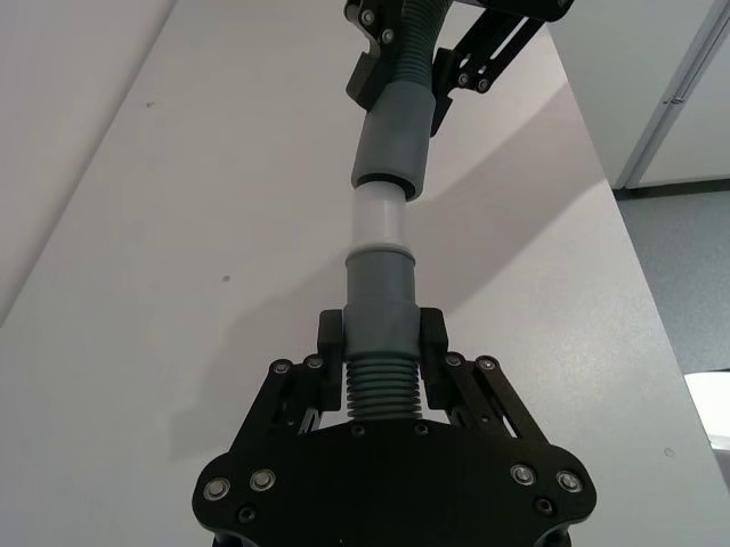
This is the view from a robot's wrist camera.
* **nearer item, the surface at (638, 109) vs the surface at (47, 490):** The surface at (47, 490)
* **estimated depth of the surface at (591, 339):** 288 mm
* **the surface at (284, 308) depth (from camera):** 322 mm
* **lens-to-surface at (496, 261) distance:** 329 mm
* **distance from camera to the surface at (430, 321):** 165 mm
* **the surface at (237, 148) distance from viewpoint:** 428 mm
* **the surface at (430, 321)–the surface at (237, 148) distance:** 331 mm
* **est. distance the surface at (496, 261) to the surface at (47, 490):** 316 mm
